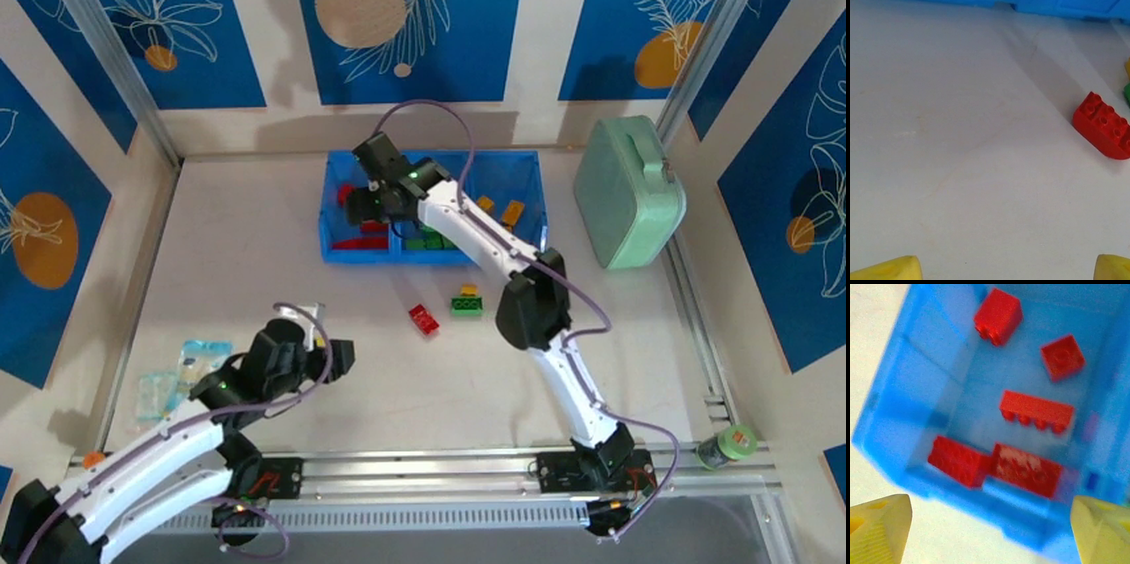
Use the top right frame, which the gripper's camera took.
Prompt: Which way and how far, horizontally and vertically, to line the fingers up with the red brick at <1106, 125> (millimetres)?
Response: The alignment correction needed for the red brick at <1106, 125> in the end effector's frame is 86 millimeters right and 2 millimeters up.

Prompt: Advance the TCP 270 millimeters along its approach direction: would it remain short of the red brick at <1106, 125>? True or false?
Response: false

